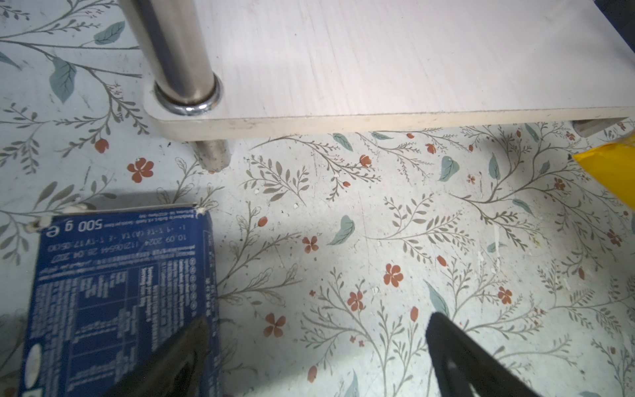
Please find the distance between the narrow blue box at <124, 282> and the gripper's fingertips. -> Around 9 cm.
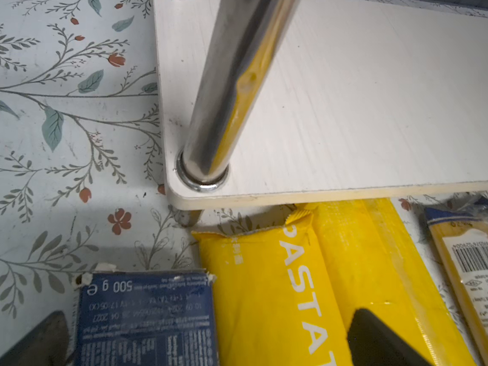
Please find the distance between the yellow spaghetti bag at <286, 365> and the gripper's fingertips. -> Around 9 cm.
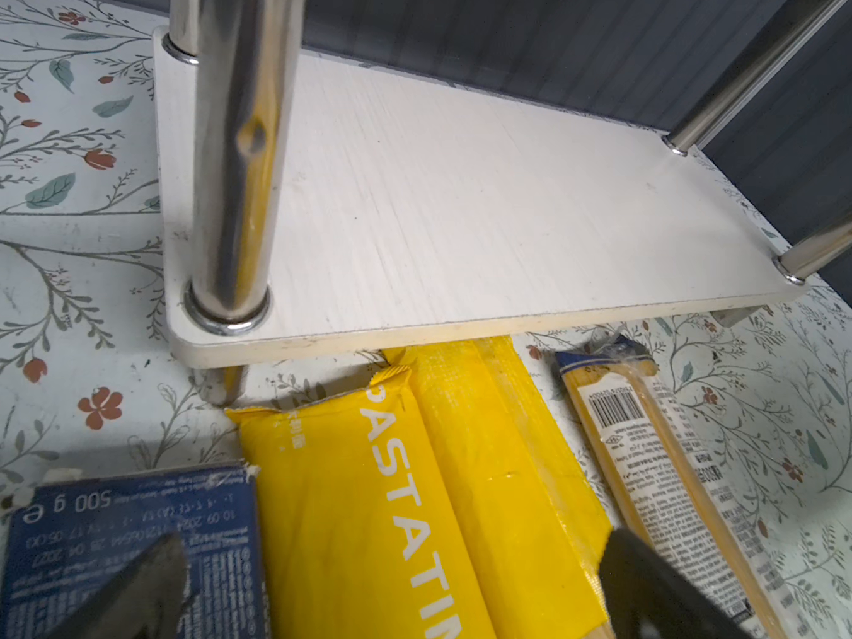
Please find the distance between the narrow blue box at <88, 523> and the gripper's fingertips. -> Around 10 cm.
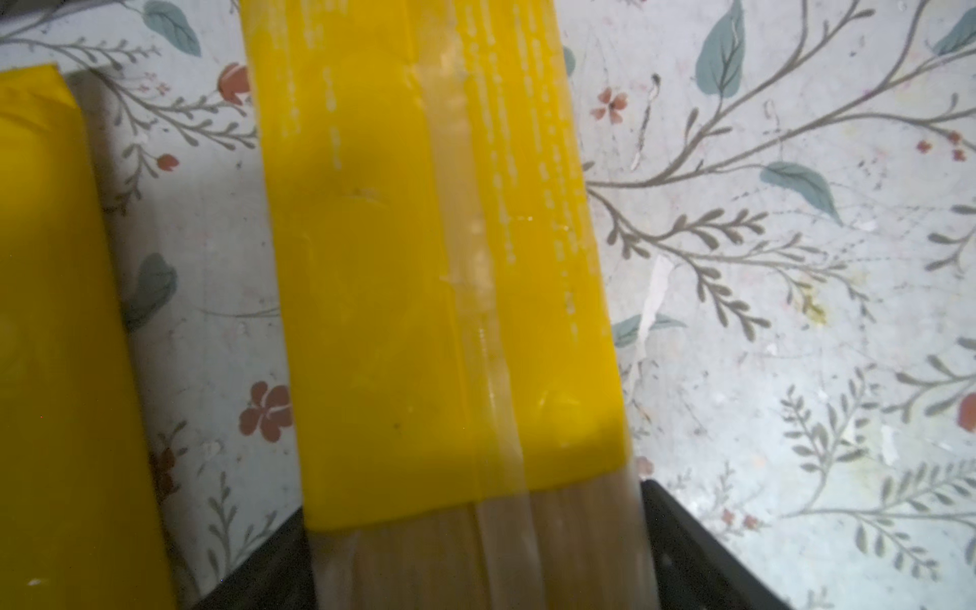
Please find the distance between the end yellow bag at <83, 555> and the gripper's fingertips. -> Around 9 cm.
